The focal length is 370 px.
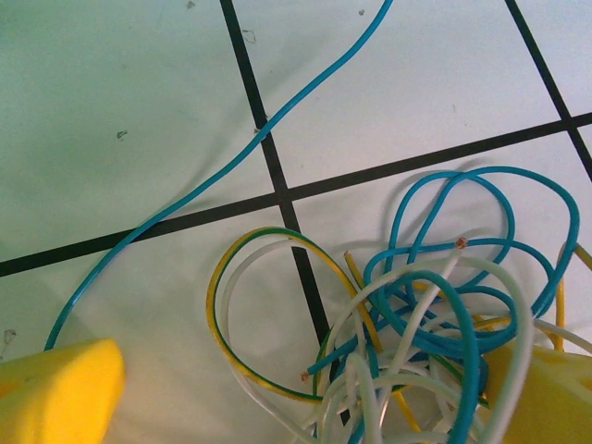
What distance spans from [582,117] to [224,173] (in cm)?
12.1

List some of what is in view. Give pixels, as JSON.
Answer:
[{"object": "cables", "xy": [416, 314]}, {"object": "single blue strand", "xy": [268, 129]}]

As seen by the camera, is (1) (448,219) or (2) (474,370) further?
(1) (448,219)

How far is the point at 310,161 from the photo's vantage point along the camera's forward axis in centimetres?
11.2

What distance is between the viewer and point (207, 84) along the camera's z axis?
11.5 centimetres

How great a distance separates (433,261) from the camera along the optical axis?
0.104 metres

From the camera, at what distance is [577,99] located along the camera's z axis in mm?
124

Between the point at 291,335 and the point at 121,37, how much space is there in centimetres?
10.7

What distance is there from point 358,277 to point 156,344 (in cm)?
5.8

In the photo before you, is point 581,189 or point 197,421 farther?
point 581,189

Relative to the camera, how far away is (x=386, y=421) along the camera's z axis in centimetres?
9.7

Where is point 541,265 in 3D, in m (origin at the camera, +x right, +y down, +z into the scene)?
(0.075, 0.012, 0.110)

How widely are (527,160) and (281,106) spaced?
81 millimetres

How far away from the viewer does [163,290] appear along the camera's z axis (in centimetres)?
10.0

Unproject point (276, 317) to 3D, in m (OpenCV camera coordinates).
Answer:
(-0.005, 0.026, 0.101)

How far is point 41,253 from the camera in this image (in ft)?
0.327

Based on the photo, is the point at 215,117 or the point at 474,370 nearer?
the point at 474,370

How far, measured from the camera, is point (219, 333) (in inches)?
3.88
